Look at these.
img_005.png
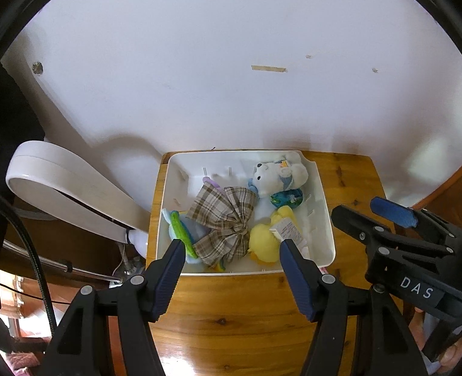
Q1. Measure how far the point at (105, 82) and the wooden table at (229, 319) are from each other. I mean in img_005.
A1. 52.6 centimeters.

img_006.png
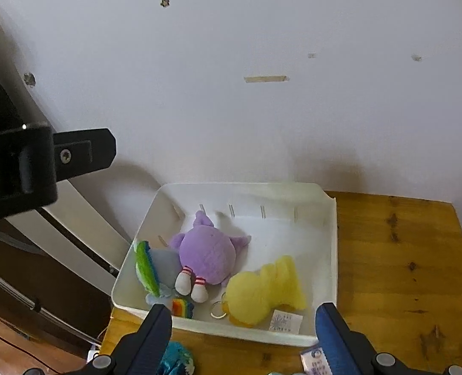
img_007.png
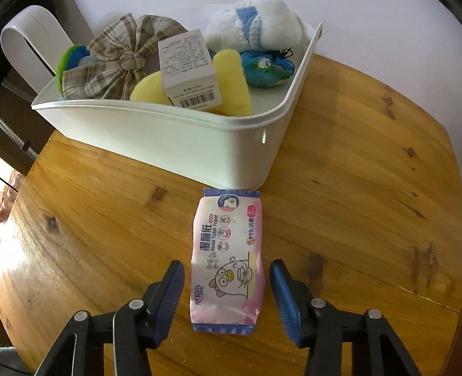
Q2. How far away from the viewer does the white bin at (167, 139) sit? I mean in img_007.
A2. 11.6 centimeters.

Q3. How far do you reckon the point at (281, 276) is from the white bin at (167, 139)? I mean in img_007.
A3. 10.1 centimeters.

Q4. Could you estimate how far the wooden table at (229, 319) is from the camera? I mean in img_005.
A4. 27.5 centimeters.

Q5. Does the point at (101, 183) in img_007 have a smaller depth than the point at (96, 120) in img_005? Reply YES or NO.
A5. YES.

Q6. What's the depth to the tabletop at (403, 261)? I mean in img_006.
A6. 35.4 centimeters.

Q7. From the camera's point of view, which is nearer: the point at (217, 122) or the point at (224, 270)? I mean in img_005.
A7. The point at (224, 270).

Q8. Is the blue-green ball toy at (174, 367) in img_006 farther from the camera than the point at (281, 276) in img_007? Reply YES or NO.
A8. YES.

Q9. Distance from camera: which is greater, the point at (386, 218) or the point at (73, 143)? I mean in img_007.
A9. The point at (73, 143).

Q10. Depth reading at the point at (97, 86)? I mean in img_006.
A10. 44.7 centimeters.

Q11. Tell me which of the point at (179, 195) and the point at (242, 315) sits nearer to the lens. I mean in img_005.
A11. The point at (242, 315).

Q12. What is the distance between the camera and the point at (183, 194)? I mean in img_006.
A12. 48.2 centimeters.

